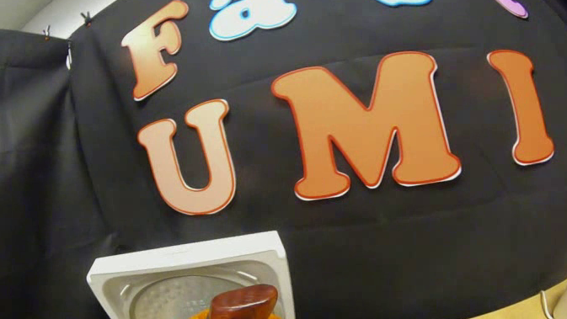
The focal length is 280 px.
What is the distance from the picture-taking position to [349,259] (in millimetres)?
550

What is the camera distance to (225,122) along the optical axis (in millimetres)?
635

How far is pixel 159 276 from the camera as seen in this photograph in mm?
226

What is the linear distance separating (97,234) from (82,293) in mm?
217

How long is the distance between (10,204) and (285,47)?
0.847 m

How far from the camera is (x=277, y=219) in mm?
598

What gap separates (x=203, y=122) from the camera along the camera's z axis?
0.652 m

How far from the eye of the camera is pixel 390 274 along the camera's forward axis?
523mm

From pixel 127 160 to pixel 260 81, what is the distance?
0.484m

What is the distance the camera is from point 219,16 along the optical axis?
62.8 cm

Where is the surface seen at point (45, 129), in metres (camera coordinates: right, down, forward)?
(-0.760, -0.145, 0.631)

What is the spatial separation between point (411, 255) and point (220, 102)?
59.5 centimetres

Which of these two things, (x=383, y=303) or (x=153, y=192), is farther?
(x=153, y=192)

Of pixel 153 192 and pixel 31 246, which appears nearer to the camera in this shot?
pixel 31 246

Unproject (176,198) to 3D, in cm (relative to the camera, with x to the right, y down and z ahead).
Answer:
(-29.0, 11.8, 69.1)

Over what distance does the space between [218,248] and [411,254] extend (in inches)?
18.01

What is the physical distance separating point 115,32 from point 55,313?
3.384 feet

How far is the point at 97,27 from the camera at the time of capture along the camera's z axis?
2.438ft

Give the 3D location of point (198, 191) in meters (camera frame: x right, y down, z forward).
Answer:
(-0.218, 0.092, 0.669)

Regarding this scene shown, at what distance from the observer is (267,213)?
23.81 inches

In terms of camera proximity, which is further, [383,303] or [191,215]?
[191,215]
